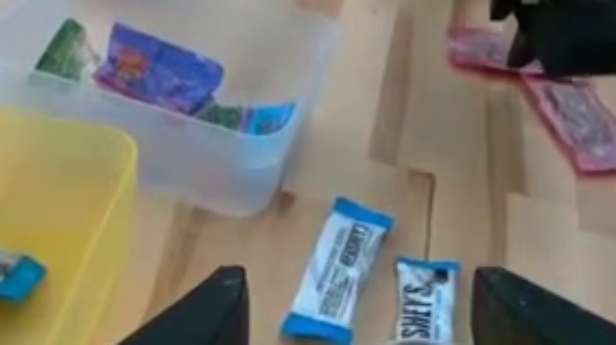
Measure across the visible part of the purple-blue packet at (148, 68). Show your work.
True span ≈ 6.9 cm
Endpoints: (107, 53), (213, 94)
Span in pixels = √((213 − 107)² + (94 − 53)²) = 114 px
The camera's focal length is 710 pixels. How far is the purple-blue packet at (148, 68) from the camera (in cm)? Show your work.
Distance = focal length × true span / span in pixels = 710 × 6.9 / 114 = 43.0 cm
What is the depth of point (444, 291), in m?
0.354
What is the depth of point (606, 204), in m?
0.432
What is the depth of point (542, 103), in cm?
49.9
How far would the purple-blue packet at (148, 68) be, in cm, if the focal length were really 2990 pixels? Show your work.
Distance = focal length × true span / span in pixels = 2990 × 6.9 / 114 = 181.0 cm
